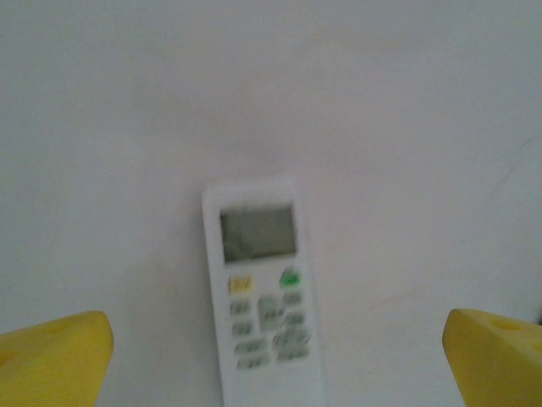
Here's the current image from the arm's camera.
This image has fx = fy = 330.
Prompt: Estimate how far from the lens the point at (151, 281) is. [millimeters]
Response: 174 mm or so.

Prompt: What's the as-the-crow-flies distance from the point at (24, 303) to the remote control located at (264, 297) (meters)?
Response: It's about 0.118 m.

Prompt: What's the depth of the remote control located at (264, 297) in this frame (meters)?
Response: It's roughly 0.172 m from the lens.

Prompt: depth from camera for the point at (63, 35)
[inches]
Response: I'd say 6.9 in.

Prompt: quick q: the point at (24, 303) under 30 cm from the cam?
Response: Yes.

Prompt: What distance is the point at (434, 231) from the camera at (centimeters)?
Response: 21.0 cm, roughly.

